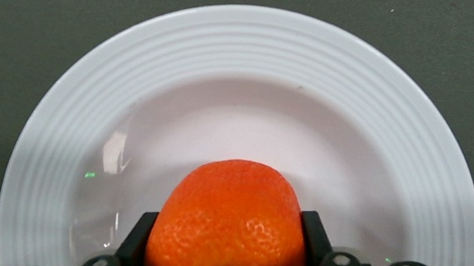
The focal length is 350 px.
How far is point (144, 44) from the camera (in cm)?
15.5
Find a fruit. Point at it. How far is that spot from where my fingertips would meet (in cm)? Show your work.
Where the fingertips would meet: pixel (231, 242), depth ≈ 16.4 cm
Fruit: pixel (226, 242), depth ≈ 12.2 cm
Forward = object depth - fingertip depth = 12.2 - 16.4 = -4.2 cm
Right of the fingertips ≈ 0.1 cm
Down from the fingertips ≈ -1.6 cm
Total distance = √(forward² + right² + down²) = √((-4.2)² + 0.1² + (-1.6)²) = 4.5 cm
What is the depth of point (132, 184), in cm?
17.7
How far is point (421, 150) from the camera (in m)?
0.157
